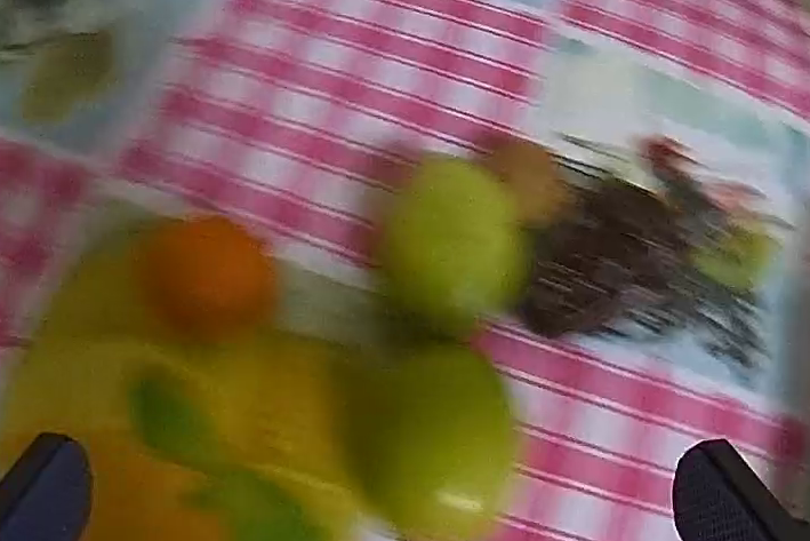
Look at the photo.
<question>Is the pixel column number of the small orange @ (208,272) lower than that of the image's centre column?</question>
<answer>yes</answer>
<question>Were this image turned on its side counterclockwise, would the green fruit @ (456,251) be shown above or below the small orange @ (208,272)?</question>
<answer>above</answer>
